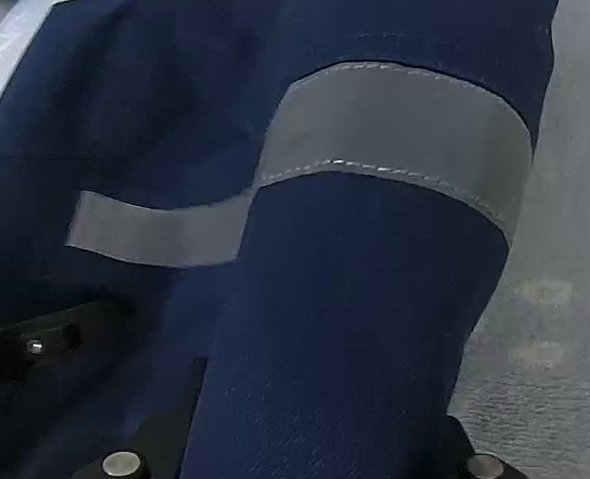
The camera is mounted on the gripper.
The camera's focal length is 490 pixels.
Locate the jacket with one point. (386, 253)
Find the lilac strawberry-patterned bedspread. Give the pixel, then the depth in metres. not found
